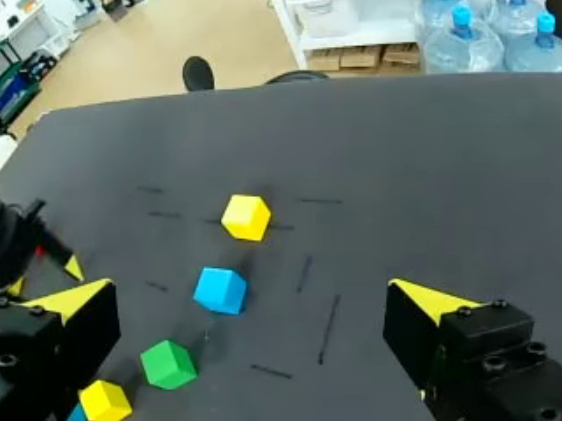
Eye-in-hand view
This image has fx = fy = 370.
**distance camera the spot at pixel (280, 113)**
~44.4 cm

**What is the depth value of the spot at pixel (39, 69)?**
~339.6 cm

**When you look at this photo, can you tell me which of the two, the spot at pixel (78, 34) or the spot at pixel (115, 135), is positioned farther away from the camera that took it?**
the spot at pixel (78, 34)

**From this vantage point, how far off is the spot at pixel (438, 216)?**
~29.6 cm

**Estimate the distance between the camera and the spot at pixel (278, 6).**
~146.5 cm

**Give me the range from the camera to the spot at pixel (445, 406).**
~7.2 cm

